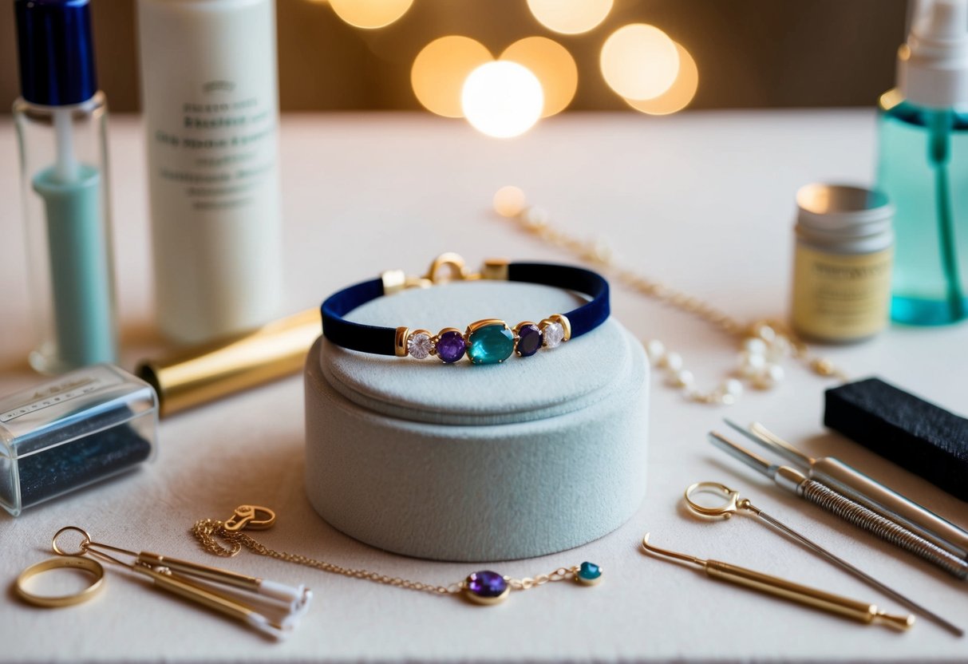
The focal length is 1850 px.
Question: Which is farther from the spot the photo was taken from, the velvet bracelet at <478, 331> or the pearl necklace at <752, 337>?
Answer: The pearl necklace

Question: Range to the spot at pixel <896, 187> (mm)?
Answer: ~506 mm

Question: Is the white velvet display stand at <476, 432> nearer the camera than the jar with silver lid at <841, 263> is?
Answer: Yes

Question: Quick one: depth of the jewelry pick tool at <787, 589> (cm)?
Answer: ~38.1 cm

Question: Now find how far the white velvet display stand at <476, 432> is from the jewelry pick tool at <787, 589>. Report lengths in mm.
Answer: ~72 mm

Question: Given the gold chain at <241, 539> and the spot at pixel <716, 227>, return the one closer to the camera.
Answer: The gold chain at <241, 539>

